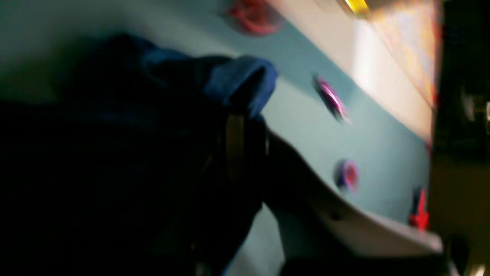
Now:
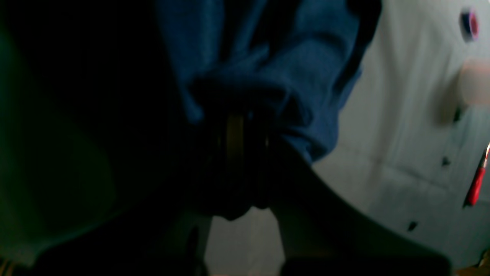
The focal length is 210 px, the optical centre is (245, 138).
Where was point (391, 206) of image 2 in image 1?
out of view
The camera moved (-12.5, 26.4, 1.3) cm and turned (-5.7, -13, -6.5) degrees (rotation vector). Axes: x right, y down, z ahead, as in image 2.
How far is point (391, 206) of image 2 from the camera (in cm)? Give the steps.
Same point in image 1: out of view, so can't triangulate
Depth by eye ≈ 30.0 cm
